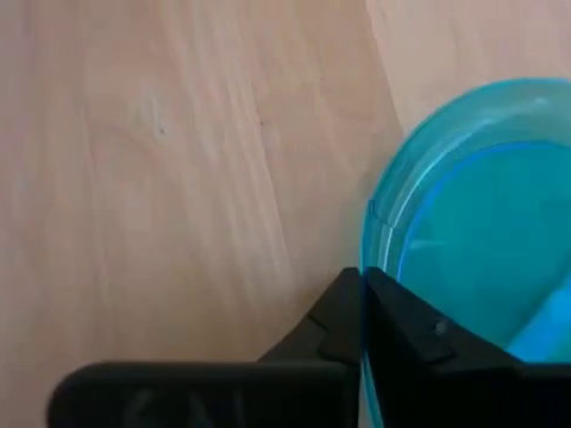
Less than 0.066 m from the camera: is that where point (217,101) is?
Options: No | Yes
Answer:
No
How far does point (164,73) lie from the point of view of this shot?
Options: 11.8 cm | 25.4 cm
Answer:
11.8 cm
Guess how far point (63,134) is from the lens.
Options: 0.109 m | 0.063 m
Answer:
0.109 m
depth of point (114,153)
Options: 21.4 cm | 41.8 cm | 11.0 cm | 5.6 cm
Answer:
11.0 cm
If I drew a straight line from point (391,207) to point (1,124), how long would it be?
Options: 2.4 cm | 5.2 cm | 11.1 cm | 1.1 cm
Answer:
11.1 cm
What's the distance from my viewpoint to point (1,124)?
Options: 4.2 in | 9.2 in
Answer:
4.2 in
